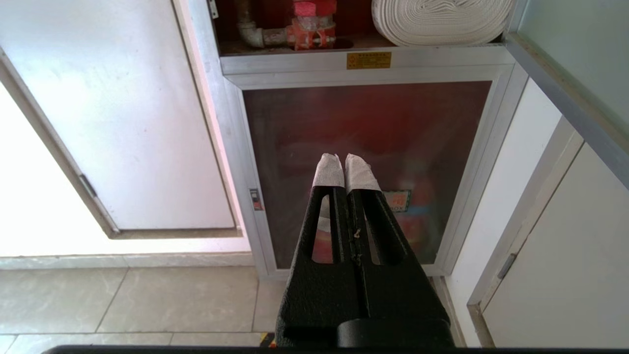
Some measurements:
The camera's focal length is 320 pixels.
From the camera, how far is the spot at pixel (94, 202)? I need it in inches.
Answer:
~49 inches
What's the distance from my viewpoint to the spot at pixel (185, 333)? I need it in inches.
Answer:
~48 inches
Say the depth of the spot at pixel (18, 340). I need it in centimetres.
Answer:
~121 centimetres
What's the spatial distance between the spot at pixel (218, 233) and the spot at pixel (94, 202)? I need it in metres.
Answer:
~0.50 metres
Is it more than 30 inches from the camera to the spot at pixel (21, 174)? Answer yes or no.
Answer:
Yes
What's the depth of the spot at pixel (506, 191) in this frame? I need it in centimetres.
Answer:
~79 centimetres
